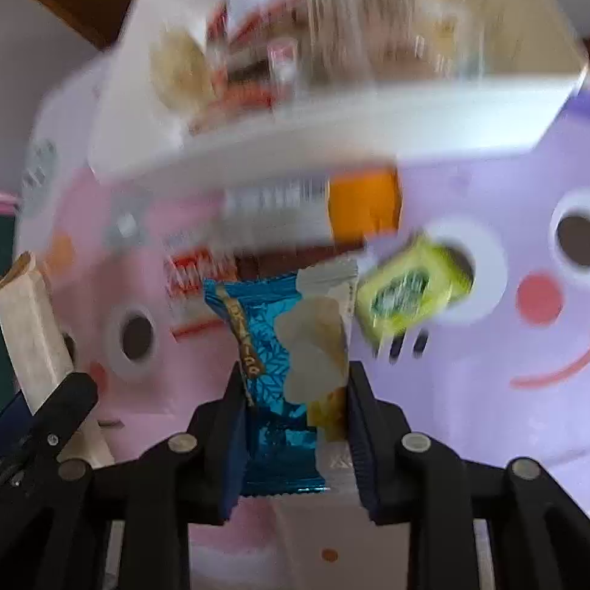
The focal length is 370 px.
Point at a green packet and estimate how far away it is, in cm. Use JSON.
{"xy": [409, 292], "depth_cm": 21.2}
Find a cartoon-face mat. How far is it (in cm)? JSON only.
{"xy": [570, 374], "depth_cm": 18.3}
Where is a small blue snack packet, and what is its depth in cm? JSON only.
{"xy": [281, 350], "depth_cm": 10.0}
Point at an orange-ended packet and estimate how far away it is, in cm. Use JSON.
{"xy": [366, 204], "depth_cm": 21.9}
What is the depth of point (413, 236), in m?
0.233
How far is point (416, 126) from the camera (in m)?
0.187
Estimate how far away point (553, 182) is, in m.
0.204
